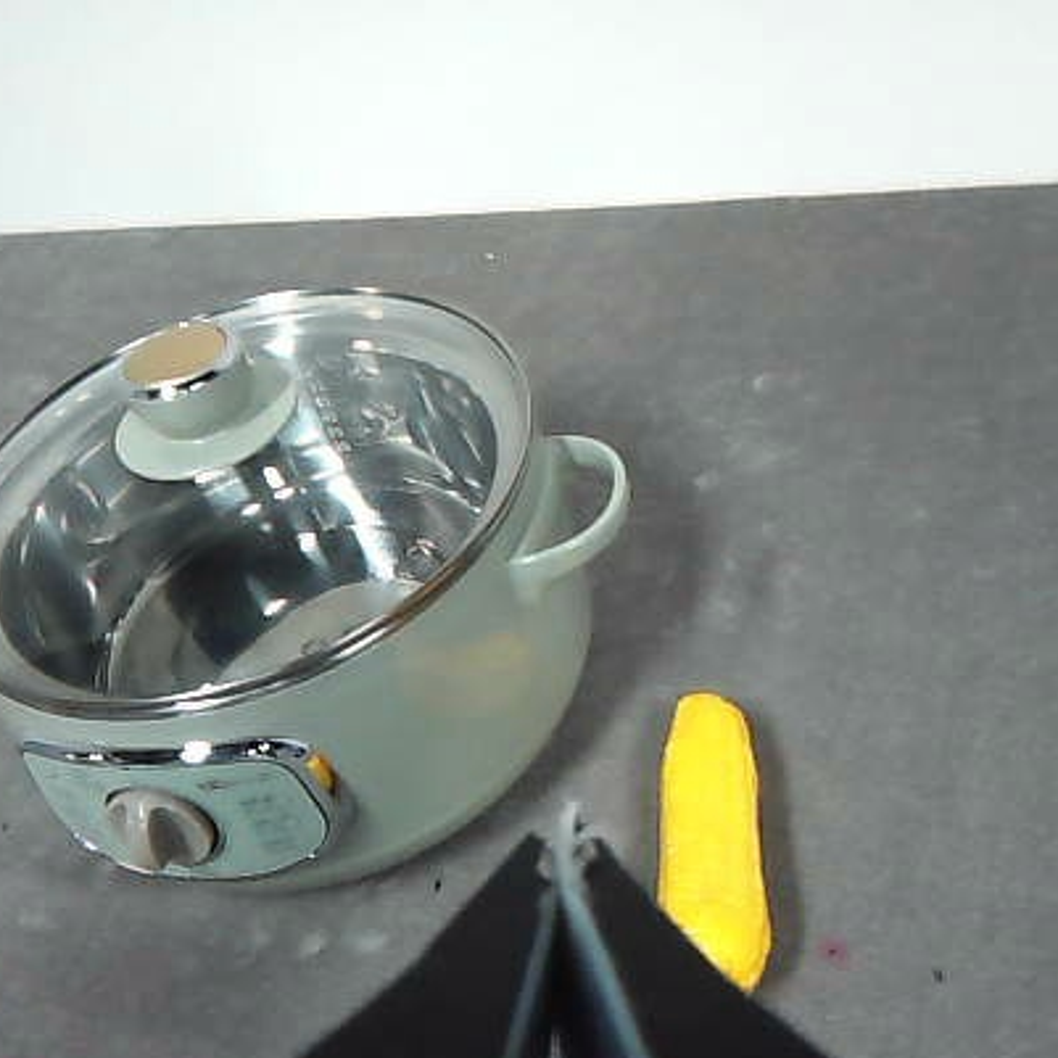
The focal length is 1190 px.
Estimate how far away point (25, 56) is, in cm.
82.4
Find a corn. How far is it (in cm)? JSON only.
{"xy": [713, 832], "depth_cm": 43.4}
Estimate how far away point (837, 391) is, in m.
0.641
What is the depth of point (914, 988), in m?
0.418
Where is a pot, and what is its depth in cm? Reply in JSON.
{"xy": [273, 594], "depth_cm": 56.4}
